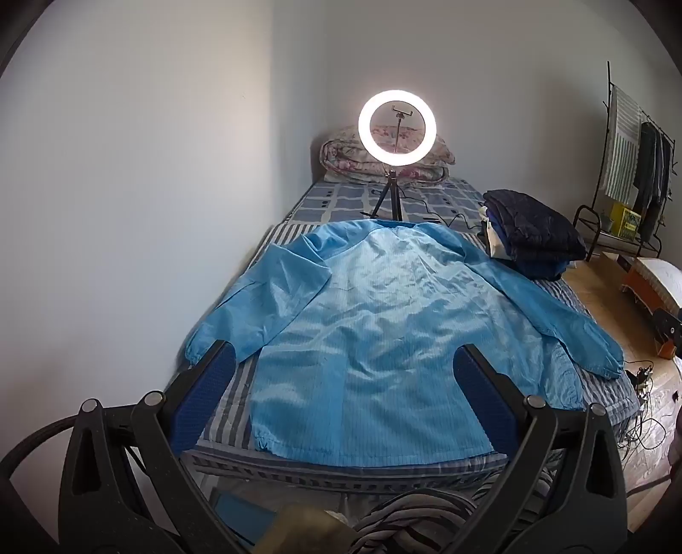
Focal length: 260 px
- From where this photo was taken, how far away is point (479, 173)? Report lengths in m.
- approximately 1.785 m
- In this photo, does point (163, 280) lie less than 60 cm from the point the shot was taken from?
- yes
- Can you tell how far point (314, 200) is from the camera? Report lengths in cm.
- approximately 124.2 cm
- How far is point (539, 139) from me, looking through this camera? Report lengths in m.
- approximately 1.523 m
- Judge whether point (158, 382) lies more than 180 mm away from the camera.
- yes
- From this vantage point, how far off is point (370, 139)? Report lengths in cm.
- approximately 83.1 cm
